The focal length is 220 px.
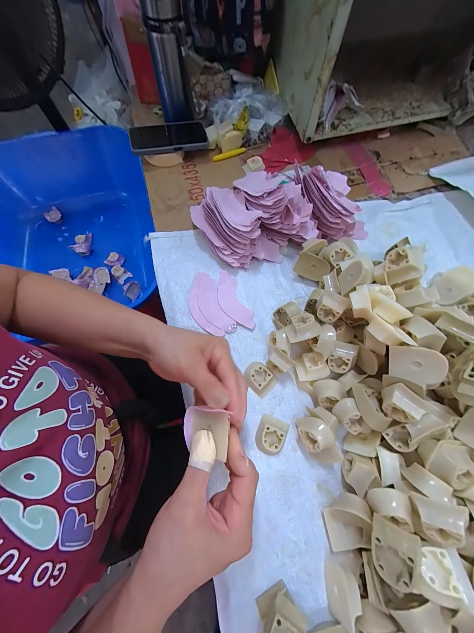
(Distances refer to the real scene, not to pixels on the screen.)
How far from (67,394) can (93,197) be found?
78.5 cm

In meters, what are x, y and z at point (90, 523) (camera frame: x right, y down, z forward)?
(-0.119, 0.168, 0.177)

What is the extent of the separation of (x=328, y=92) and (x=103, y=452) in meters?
0.665

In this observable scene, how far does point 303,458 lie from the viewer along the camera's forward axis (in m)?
0.307

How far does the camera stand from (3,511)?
5.41 inches

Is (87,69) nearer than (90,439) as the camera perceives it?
No

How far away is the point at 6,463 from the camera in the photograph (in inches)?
5.54

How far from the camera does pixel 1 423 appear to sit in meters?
0.147

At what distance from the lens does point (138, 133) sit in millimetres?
499

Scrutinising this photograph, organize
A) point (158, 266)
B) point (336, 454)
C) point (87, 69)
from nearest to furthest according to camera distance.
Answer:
point (336, 454) < point (158, 266) < point (87, 69)

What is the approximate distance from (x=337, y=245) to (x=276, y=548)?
0.431 m

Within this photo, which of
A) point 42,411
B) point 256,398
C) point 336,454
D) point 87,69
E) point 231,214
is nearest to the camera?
point 42,411

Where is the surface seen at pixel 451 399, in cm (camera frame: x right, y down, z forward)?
(27.1, 10.5, 27.5)

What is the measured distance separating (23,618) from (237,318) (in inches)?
12.88

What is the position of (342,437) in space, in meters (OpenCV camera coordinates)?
(0.153, 0.176, 0.314)

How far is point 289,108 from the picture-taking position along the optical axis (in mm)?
494

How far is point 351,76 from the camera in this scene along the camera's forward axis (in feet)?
1.824

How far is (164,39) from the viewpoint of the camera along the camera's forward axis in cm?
38.1

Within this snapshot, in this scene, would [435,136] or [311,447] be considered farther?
[435,136]

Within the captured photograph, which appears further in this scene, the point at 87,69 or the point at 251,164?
the point at 87,69

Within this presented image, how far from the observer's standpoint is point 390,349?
24.8 centimetres

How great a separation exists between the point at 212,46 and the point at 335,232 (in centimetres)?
47.9

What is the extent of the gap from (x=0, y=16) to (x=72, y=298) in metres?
0.599
